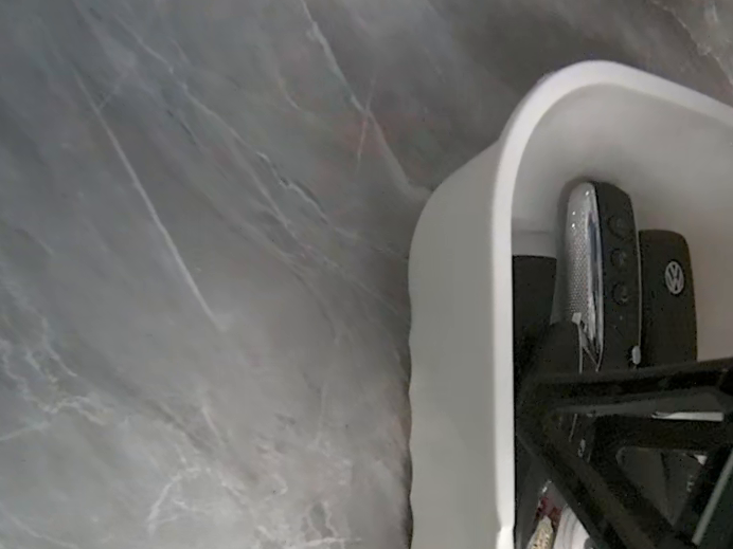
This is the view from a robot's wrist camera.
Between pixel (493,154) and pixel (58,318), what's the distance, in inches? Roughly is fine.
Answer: From pixel (493,154) to pixel (58,318) it is 4 inches.
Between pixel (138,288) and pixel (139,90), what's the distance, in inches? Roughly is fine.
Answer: From pixel (138,288) to pixel (139,90) it is 2 inches.
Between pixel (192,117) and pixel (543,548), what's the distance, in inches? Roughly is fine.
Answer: From pixel (192,117) to pixel (543,548) it is 6 inches.
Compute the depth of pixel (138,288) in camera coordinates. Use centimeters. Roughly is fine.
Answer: The depth of pixel (138,288) is 20 centimeters.
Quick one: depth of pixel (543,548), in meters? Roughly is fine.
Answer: From where the picture was taken, pixel (543,548) is about 0.22 meters away.
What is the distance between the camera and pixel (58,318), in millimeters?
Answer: The distance from the camera to pixel (58,318) is 189 millimeters.
